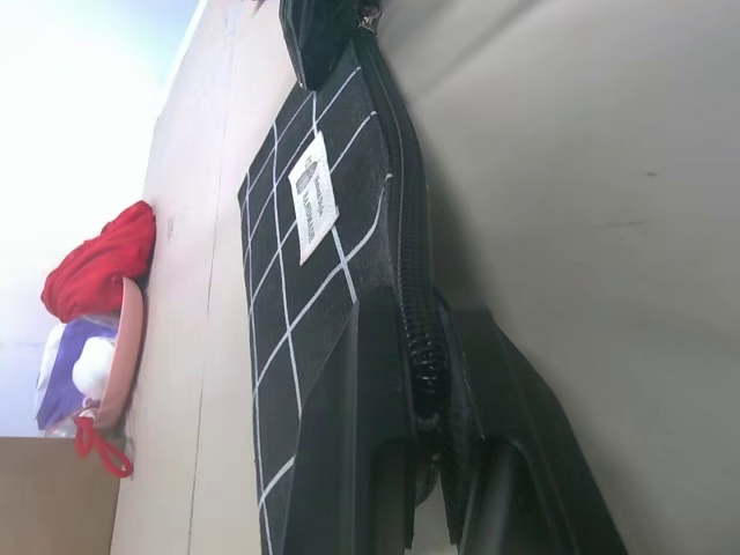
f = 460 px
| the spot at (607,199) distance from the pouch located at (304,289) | 9.1 cm. |
